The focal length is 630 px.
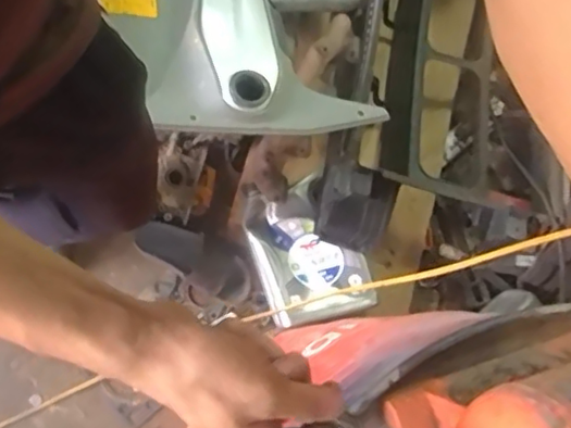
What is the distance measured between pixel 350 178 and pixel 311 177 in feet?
0.594

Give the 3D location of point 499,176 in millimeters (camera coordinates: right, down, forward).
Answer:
(473, -91, 1555)

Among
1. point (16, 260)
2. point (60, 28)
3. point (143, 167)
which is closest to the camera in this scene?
point (16, 260)

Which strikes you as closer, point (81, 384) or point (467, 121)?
point (81, 384)

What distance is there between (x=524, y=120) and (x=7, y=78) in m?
1.251

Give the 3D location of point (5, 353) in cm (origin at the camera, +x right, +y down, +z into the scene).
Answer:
(-59.9, 30.2, 130.3)

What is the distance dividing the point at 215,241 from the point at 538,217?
64.4 cm

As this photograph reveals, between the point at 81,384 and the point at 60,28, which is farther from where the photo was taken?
the point at 81,384

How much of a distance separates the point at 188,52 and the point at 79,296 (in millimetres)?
793

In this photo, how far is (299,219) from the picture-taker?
4.468 feet

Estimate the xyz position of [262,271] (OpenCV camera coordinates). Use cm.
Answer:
(-5.5, 11.9, 137.8)

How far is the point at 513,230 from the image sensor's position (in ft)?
4.429

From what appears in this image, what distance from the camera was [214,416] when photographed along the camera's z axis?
36.2cm

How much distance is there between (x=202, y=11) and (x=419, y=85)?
52.3cm

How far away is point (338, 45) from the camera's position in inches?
51.44

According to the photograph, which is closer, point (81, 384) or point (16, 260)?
point (16, 260)

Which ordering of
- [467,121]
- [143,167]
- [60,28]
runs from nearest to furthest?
[60,28], [143,167], [467,121]

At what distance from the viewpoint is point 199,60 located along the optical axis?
1.071m

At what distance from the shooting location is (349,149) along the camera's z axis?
48.53 inches

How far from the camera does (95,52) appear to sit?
0.576 meters

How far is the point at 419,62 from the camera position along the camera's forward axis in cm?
143.3

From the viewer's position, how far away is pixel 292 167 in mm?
1413

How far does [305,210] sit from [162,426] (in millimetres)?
529
